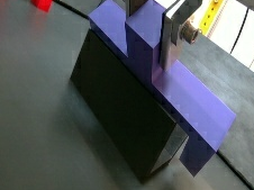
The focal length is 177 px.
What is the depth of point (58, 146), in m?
0.120
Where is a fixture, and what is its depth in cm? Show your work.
Location: (117, 113)
Edge pixels: (99, 120), (143, 85)
Apparent size = sqrt((143 - 99)^2 + (120 - 85)^2) = 56 px
True size: about 5.4 cm
Distance from the camera = focal length * true size / apparent size = 177 * 5.4 / 56 = 17.1 cm
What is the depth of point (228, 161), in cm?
31.6
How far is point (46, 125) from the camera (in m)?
0.127
